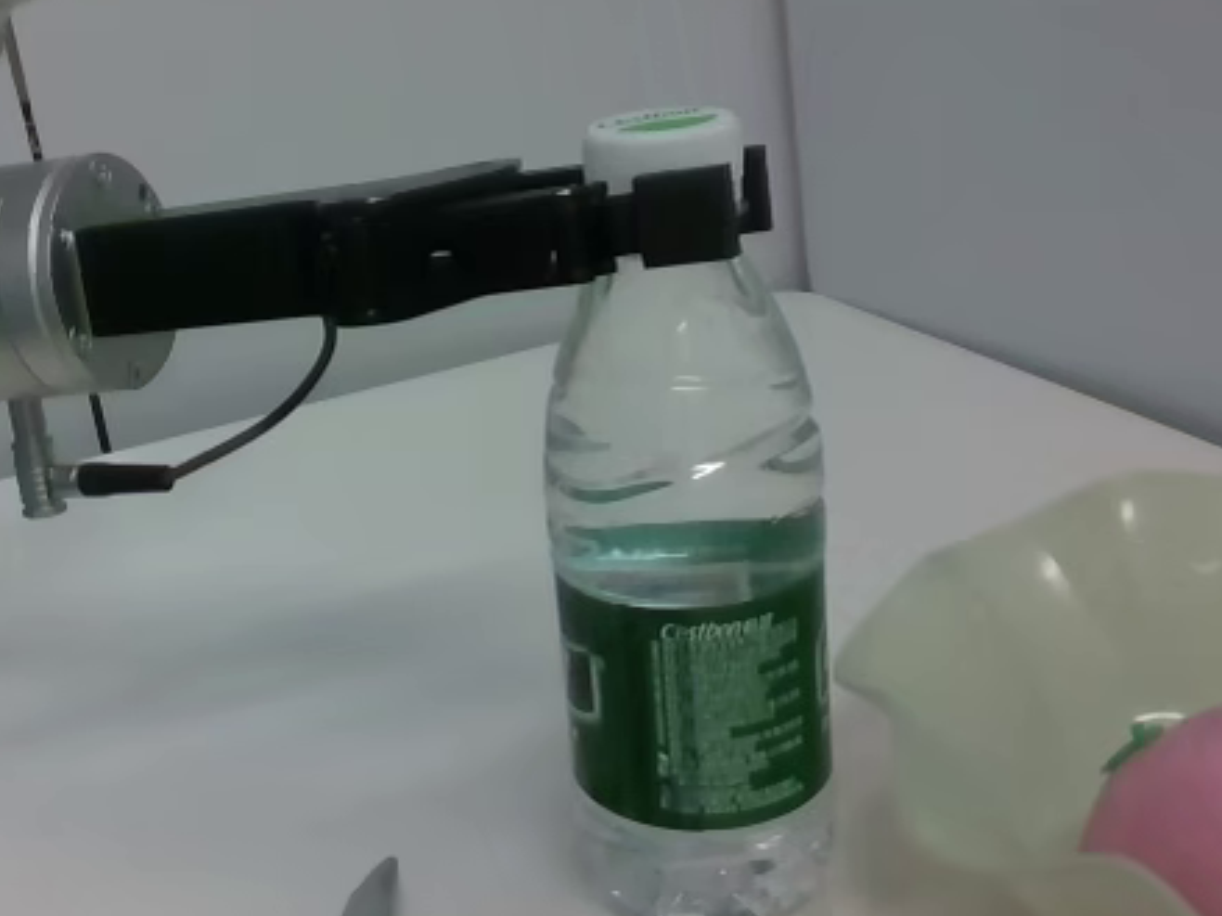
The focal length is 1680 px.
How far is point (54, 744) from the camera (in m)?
0.521
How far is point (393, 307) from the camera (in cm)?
34.7
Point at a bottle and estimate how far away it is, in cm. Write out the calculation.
Position in the image: (686, 519)
Edges: (556, 591), (823, 572)
Apparent size = √((823 - 556)² + (591 - 572)²) = 268 px
Physical size ≈ 5.6 cm
Depth = focal length × physical size / apparent size = 1680 × 5.6 / 268 = 35.1 cm
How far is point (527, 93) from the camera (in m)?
0.801
